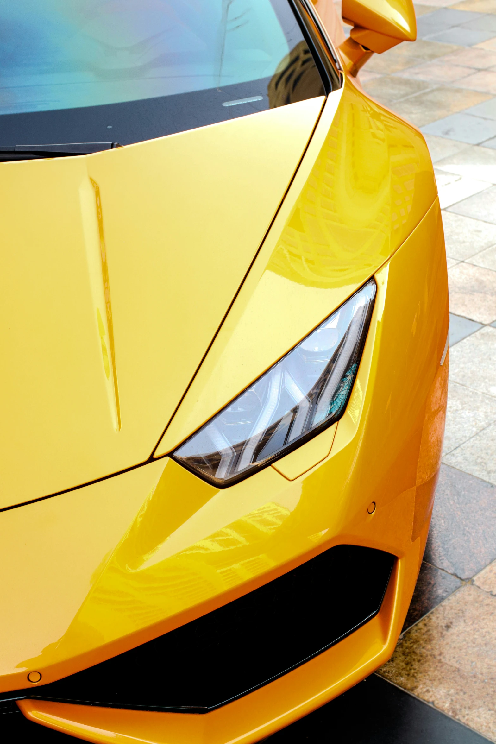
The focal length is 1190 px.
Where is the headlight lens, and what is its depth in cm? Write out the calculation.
Pixel: (284, 400)
Edge pixels: (201, 476), (375, 294)
Apparent size = √((375 − 201)² + (476 − 294)²) = 252 px
Actual size ≈ 47.0 cm
Depth = focal length × actual size ÷ apparent size = 1190 × 47.0 ÷ 252 = 221.9 cm
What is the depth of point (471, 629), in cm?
278.4
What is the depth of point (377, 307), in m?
2.31
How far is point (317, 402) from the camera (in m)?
2.23
